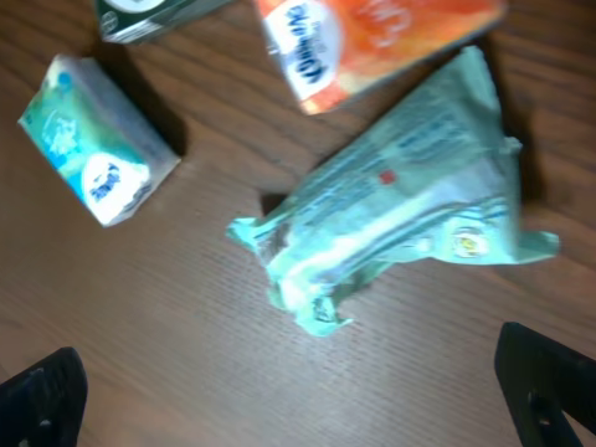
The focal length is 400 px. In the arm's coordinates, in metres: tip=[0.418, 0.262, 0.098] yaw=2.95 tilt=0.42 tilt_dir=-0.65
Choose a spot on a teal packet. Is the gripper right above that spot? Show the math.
Teal packet: pixel (411, 199)
Where the gripper would land: (340, 275)
Error right in the picture ≈ 0.023 m
Error up in the picture ≈ 0.031 m
Picture right, in the arm's axes = (cos(yaw), sin(yaw)) = (cos(2.95), sin(2.95)) = (-0.982, 0.190)
Picture up, in the arm's axes = (-sin(yaw), cos(yaw)) = (-0.190, -0.982)
Move = error right × picture right + error up × picture up = 0.023 × (-0.982, 0.190) + 0.031 × (-0.190, -0.982) = (-0.028, -0.026) m
Target = tip + move = (0.418, 0.262) + (-0.028, -0.026) = (0.390, 0.236) m
Length of the move = √((-0.028)² + (-0.026)²) = 0.038 m
Lined up (within 0.02 m)? 0.038 ≥ 0.02, so no
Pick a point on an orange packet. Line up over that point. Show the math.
Orange packet: pixel (345, 42)
Where the gripper would land: (340, 275)
Error right in the picture ≈ -0.004 m
Error up in the picture ≈ 0.084 m
Picture right, in the arm's axes = (cos(yaw), sin(yaw)) = (cos(2.95), sin(2.95)) = (-0.982, 0.190)
Picture up, in the arm's axes = (-sin(yaw), cos(yaw)) = (-0.190, -0.982)
Move = error right × picture right + error up × picture up = -0.004 × (-0.982, 0.190) + 0.084 × (-0.190, -0.982) = (-0.012, -0.083) m
Target = tip + move = (0.418, 0.262) + (-0.012, -0.083) = (0.406, 0.179) m
Length of the move = √((-0.012)² + (-0.083)²) = 0.084 m
Lined up before the move (within 0.02 m)? 0.084 ≥ 0.02, so no
